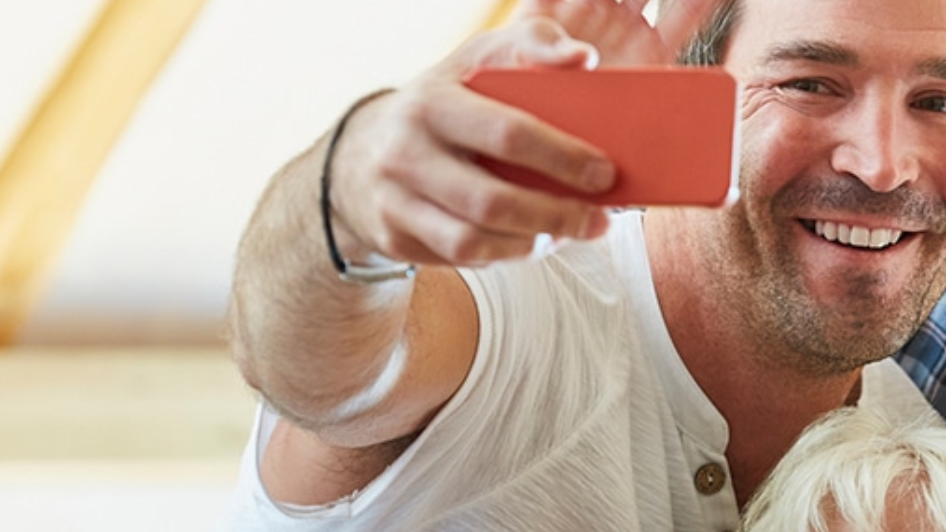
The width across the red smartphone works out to 0.2 ft.
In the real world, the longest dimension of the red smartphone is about 0.4 ft.
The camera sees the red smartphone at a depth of 5.0 ft.
